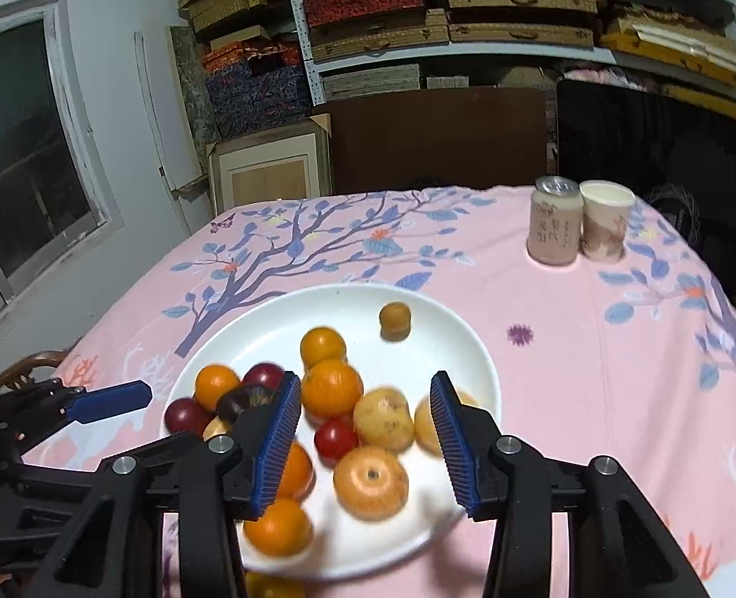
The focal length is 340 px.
Q: Estimate how far from the lens the point at (274,273) is.
A: 43.9 cm.
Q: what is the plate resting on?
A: it's on a table covered with a pink cloth that has a tree and leaf pattern.
Q: please estimate depth for the small brown fruit @ (394,319)
A: 28.9 cm.
Q: Let me check the distance from the small brown fruit @ (394,319) to the paper cup @ (605,230).
A: 26.9 cm.
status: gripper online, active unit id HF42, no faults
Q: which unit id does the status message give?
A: the unit id is HF42.
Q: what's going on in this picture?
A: a robot gripper is held over a big white plate of assorted fruit, with a can and a cup further back and shelves of boxes behind.
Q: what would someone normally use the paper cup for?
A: it's normally used for holding a drink.
Q: Need depth of the drink can @ (554,230) from the camera.
A: 33.4 cm.
